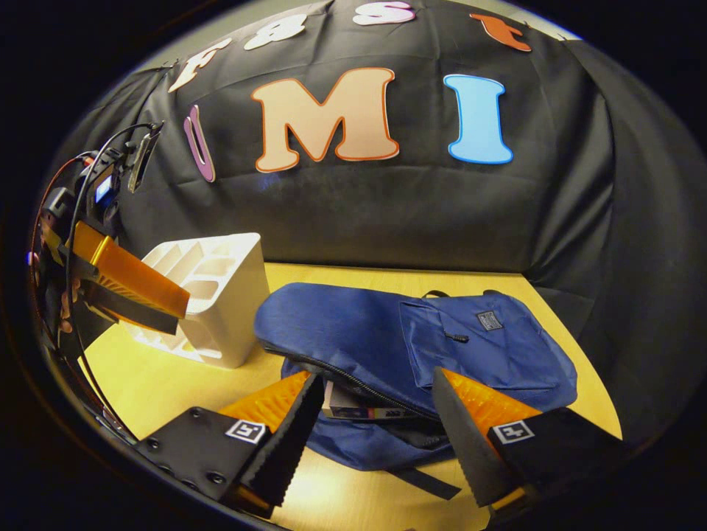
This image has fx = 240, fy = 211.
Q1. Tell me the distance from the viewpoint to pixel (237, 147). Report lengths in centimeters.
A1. 55.8 cm

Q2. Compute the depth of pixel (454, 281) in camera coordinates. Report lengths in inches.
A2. 23.1 in

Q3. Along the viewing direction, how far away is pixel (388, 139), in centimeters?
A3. 50.4 cm

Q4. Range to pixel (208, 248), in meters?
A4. 0.453 m

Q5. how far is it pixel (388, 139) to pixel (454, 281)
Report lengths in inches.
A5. 17.7 in

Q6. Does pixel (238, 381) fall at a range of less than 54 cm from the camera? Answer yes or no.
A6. yes

